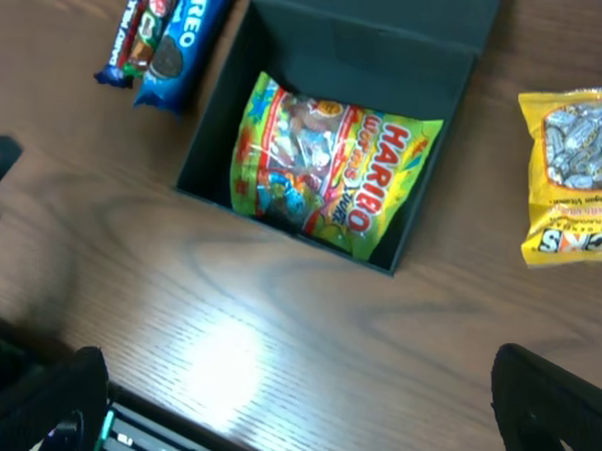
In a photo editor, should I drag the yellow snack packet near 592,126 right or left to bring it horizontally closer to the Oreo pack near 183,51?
left
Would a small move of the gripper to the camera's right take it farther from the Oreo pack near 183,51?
yes
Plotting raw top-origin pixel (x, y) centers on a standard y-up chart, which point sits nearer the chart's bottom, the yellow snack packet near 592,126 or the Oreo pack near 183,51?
the Oreo pack
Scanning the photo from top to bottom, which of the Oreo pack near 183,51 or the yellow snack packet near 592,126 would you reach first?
the Oreo pack
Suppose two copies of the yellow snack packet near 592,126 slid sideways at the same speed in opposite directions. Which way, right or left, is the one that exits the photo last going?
left
